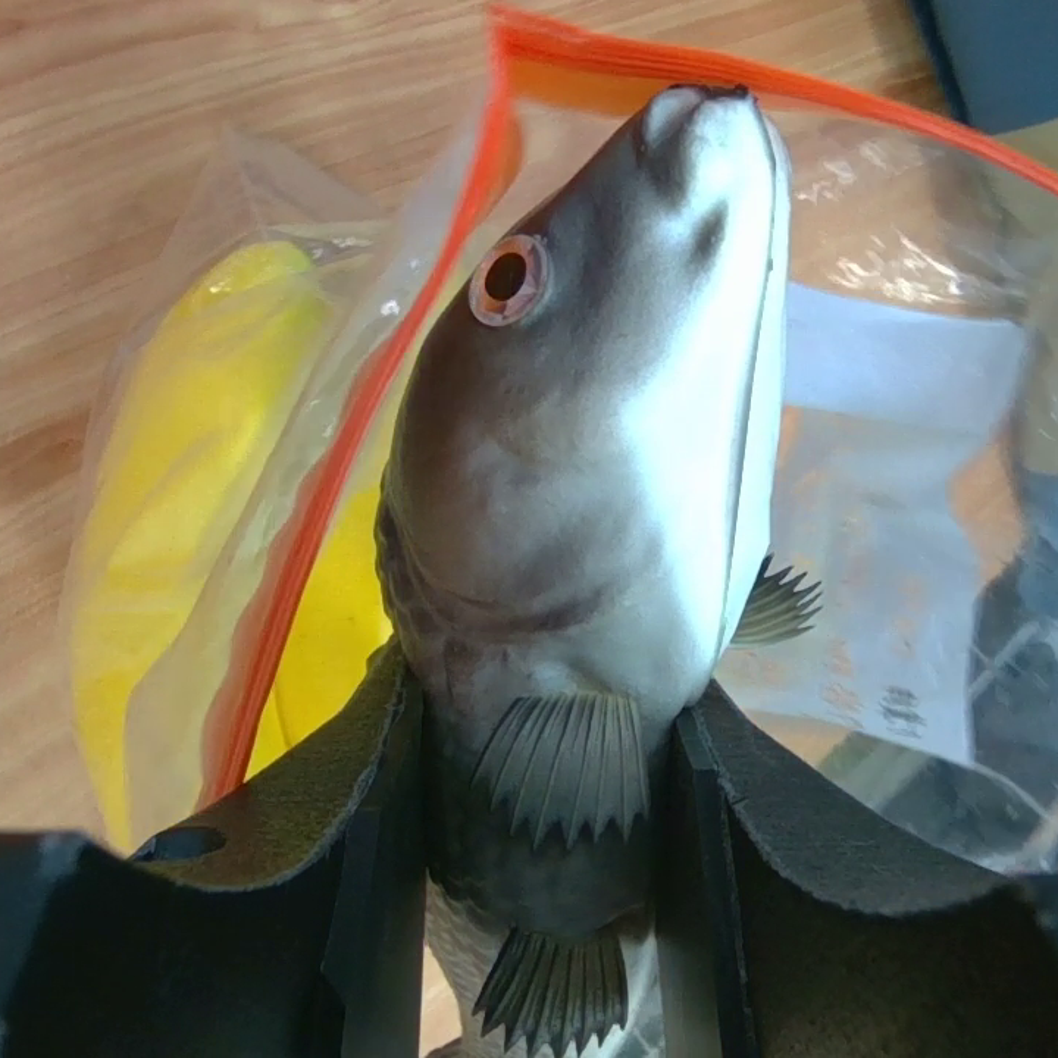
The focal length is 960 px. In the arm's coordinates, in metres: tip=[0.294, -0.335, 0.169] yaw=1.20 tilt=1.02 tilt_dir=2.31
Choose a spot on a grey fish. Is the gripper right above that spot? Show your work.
Grey fish: at (575, 563)
Where the gripper would land: (236, 596)
Error right in the image ≈ -0.024 m (measured in the arm's xy plane; from this camera angle, the point appears right of the landing spot)
Error up in the image ≈ 0.017 m
Image right, in the arm's axes = (cos(yaw), sin(yaw)) = (cos(1.20), sin(1.20)) = (0.362, 0.932)
Image up, in the arm's axes = (-sin(yaw), cos(yaw)) = (-0.932, 0.362)
Move = error right × image right + error up × image up = -0.024 × (0.362, 0.932) + 0.017 × (-0.932, 0.362) = (-0.025, -0.016) m
Goal = tip + move = (0.294, -0.335) + (-0.025, -0.016) = (0.269, -0.351) m
Length of the move = √((-0.025)² + (-0.016)²) = 0.030 m
Lined up (within 0.02 m)? 0.030 ≥ 0.02, so no
